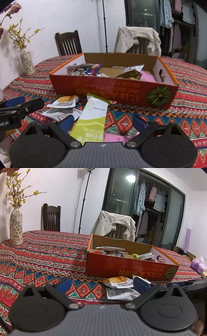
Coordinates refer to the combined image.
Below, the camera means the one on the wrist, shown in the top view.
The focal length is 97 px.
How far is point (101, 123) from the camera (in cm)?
15.0
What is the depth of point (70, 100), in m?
0.21
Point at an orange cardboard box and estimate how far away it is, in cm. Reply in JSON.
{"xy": [116, 89], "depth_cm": 19.9}
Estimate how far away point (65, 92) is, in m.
0.26
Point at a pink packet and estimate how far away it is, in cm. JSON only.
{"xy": [114, 137], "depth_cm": 15.3}
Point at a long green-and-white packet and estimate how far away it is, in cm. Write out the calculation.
Position in the image: (93, 119)
Endpoints: (79, 116), (104, 128)
Size in the image = √((104 - 79)² + (128 - 116)²) = 28 px
Actual size ≈ 4.3 cm
Distance from the camera = focal length · actual size / size in the image = 97 · 4.3 / 28 = 14.9 cm
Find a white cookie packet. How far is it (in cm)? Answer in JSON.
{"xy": [64, 102], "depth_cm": 20.2}
